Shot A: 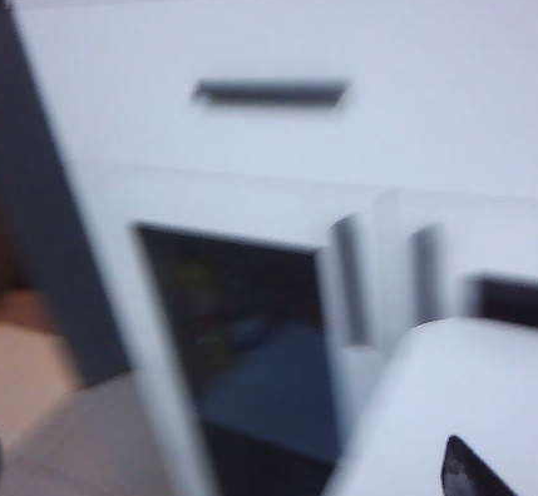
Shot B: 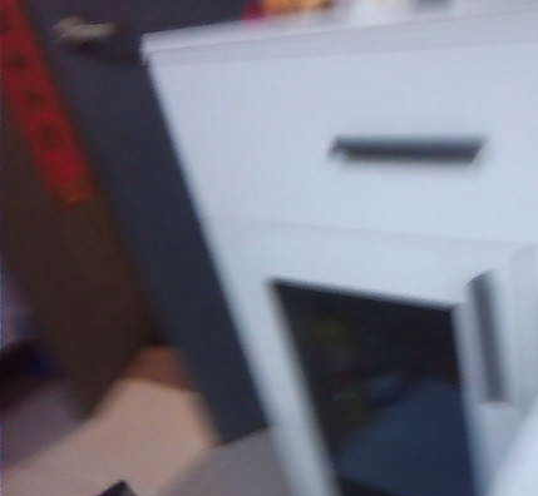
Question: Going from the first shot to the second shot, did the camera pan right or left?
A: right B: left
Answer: B: left

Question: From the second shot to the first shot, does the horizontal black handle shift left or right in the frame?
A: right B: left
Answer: B: left

